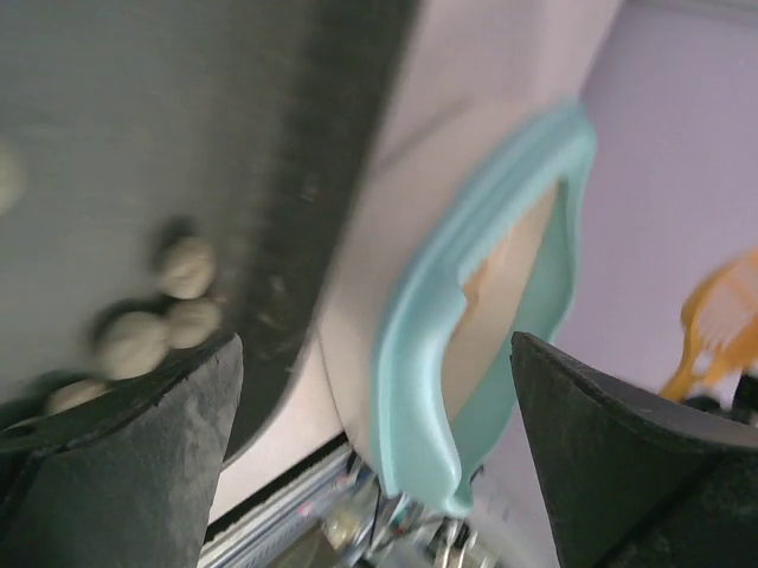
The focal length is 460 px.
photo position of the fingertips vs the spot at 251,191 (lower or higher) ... lower
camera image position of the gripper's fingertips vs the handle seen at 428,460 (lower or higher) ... higher
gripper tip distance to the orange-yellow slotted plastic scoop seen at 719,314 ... 44.1 cm
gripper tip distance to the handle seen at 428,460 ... 30.3 cm
